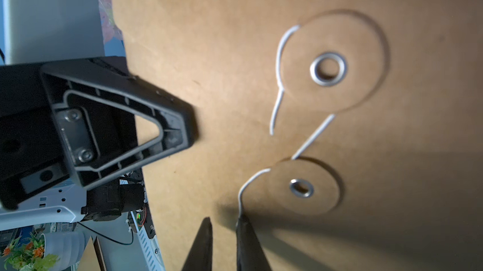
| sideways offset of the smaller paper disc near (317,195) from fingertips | 3 cm to the right |
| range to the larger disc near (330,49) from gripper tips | 9 cm |
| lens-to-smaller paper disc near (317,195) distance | 7 cm |
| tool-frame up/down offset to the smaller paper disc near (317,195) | 4 cm up |
